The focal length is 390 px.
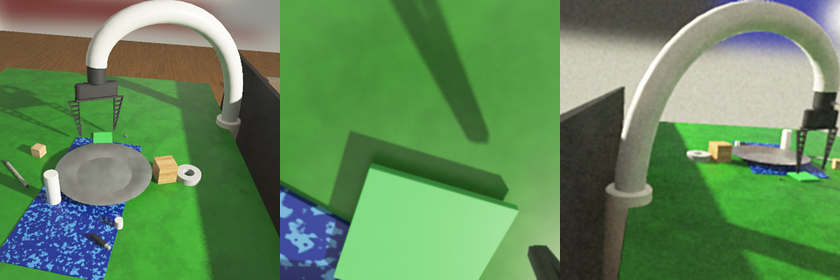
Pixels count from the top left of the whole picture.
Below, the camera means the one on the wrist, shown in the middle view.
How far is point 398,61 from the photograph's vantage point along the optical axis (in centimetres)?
13.2

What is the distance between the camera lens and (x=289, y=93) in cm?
13.8

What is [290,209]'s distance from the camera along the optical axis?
6.26 inches

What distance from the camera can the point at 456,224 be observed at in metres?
0.158

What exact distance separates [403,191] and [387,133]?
24 millimetres

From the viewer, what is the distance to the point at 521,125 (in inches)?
5.67

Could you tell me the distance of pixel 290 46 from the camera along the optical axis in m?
0.130

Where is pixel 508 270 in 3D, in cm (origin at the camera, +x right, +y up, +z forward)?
(4.0, -6.0, 17.9)

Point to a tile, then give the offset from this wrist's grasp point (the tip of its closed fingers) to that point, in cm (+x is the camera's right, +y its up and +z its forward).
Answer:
(420,230), offset (1.4, 0.4, 1.3)

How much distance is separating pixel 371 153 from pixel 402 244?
0.139 ft

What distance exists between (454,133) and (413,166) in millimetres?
21

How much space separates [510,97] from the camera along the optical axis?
0.139m

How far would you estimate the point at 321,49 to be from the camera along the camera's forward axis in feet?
0.427

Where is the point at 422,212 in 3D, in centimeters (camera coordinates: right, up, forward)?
(0.1, -2.9, 15.5)

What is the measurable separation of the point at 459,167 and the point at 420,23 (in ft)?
0.187
